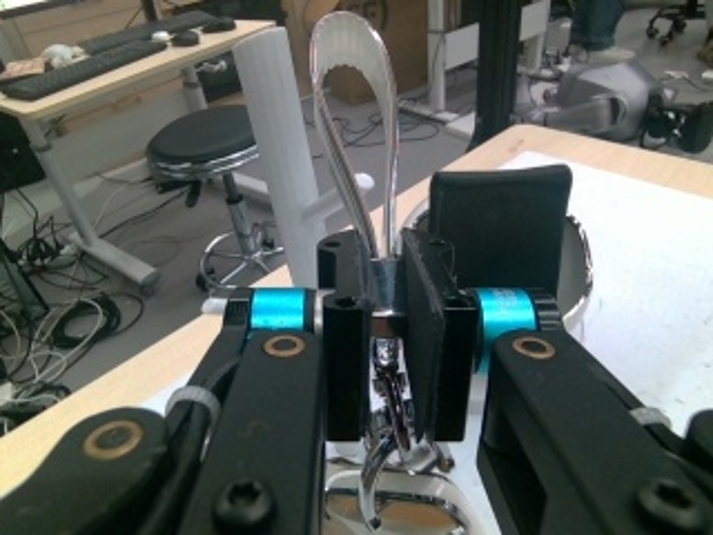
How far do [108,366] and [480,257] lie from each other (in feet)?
4.084

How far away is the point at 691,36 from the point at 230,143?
2.922 meters

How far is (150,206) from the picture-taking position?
1.949 metres

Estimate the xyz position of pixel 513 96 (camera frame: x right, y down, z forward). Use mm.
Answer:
(501, -545, 1562)

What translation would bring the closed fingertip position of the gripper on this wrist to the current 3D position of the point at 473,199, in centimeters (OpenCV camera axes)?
(6.7, -5.0, 19.1)

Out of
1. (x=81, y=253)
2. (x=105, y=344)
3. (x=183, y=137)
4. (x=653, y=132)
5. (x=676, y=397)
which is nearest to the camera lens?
(x=676, y=397)

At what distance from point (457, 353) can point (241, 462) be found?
4.1 cm

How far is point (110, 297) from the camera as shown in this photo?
1.497m

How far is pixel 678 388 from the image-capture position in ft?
1.088

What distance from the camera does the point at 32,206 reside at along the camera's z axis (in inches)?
81.13

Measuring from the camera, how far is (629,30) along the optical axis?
2.987 meters

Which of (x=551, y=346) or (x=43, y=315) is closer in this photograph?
(x=551, y=346)

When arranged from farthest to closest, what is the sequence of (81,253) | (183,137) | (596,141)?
(81,253) > (183,137) > (596,141)

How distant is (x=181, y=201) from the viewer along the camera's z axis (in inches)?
76.39

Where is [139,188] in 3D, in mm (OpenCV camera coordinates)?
(-953, -347, 2081)

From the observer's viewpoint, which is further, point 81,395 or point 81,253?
point 81,253

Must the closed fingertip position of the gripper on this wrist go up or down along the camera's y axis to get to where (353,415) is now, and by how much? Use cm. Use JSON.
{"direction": "down", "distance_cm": 1.8}

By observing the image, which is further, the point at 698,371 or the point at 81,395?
the point at 81,395

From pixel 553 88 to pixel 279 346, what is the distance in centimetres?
235.2

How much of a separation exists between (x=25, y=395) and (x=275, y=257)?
0.750 m

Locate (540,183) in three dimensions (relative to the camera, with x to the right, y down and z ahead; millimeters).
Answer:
(116, -53, 311)

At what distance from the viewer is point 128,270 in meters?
1.500

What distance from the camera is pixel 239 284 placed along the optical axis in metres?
1.400

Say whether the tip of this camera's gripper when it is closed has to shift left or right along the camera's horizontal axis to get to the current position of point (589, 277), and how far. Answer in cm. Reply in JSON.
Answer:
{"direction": "right", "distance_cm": 14.6}

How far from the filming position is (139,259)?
60.52 inches

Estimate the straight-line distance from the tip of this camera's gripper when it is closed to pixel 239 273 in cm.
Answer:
136.1

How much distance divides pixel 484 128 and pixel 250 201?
35.34 inches
